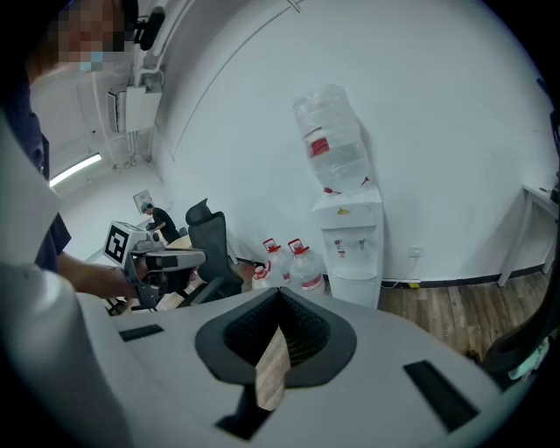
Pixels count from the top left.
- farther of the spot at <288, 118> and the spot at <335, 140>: The spot at <288, 118>.
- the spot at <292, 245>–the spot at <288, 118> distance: 890 mm.
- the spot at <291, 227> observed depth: 1096 mm.
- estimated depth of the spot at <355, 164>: 442 mm.
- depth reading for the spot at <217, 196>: 1487 mm.
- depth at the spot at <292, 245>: 1035 mm.
